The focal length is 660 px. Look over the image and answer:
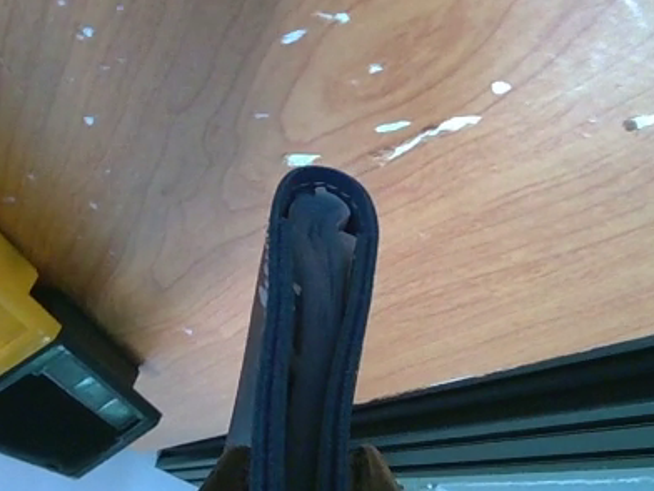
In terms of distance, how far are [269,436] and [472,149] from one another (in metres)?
0.116

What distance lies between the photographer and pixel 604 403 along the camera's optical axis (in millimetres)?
267

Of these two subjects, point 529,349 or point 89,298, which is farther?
point 89,298

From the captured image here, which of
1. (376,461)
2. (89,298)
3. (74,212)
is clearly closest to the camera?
(376,461)

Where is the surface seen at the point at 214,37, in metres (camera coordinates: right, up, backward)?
(-0.029, 0.054, -0.167)

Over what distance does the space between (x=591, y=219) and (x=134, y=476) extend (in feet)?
2.354

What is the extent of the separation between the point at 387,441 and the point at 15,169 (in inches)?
10.35

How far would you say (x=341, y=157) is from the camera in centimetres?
19.1

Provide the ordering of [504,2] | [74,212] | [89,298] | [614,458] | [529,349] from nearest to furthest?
[504,2]
[529,349]
[74,212]
[614,458]
[89,298]

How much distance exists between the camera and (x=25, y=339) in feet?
1.029

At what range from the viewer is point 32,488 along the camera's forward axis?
70.8cm

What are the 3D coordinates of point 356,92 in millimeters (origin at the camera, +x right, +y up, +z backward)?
(7, 39, -168)

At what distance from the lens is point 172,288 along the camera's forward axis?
30.9cm

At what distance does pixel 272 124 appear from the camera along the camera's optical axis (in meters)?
0.189

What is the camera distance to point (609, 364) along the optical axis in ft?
0.815

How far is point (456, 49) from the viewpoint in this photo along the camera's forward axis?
14.8 cm

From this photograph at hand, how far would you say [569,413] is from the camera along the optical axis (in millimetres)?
280

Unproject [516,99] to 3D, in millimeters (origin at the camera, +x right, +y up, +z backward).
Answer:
(44, 34, -155)

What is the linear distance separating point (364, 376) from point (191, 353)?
0.113 metres

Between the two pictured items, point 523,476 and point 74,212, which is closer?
point 74,212

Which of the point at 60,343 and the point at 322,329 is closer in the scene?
the point at 322,329

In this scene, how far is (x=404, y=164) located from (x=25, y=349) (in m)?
0.229

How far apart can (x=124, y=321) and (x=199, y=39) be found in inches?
9.46
